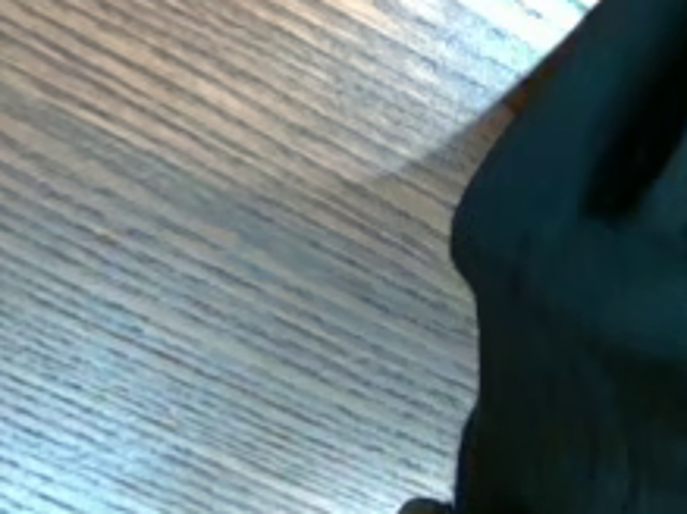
1. Report the depth value at the point at [378, 387].
Estimated at 0.200 m.
2. Please compute the straight-line distance between the point at [638, 192] and the point at [330, 349].
0.065 m
3. How much distance separates the camera from the point at [638, 192]?
I'd estimate 0.177 m.
4. How much is the distance from the point at [378, 387] to the point at [399, 233]?
The distance is about 0.031 m.
5. At what distance from the camera does the point at [258, 83] appear?
0.184 m.
6. Depth to the point at [330, 349], please.
Somewhere near 0.198 m.
